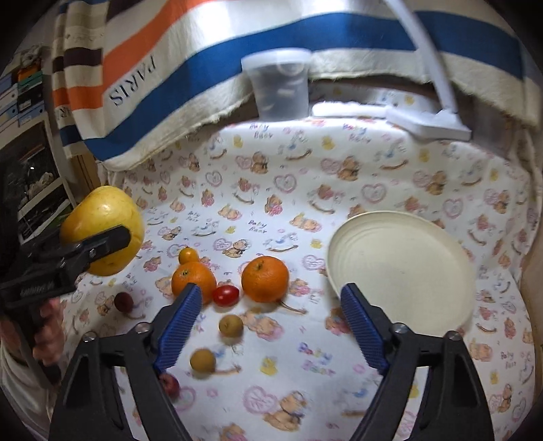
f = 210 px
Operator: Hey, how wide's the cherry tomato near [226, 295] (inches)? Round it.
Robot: Probably around 1 inch.
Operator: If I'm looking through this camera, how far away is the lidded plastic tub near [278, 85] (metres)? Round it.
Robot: I'd estimate 0.24 metres.
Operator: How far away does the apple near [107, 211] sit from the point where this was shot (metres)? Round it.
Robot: Its depth is about 0.13 metres.
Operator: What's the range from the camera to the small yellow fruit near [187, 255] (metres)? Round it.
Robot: 0.25 metres from the camera.
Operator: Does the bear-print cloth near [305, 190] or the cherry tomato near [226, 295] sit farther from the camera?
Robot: The bear-print cloth is the farther one.
